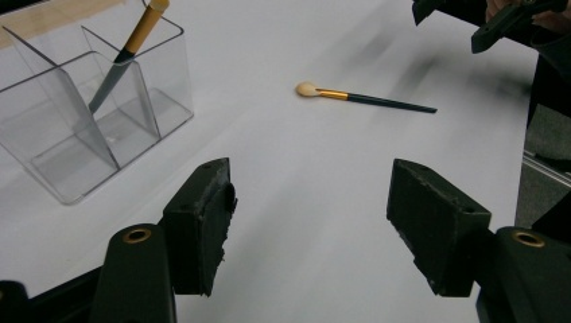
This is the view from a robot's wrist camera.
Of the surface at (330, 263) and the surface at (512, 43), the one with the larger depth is the surface at (512, 43).
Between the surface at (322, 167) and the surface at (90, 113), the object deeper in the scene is the surface at (322, 167).
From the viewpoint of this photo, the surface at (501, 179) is 290 millimetres away.
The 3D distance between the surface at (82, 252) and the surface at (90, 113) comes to 93 millimetres.
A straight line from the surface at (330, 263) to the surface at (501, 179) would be 205 millimetres long.
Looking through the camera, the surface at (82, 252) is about 194 millimetres away.
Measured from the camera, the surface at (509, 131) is 335 millimetres away.
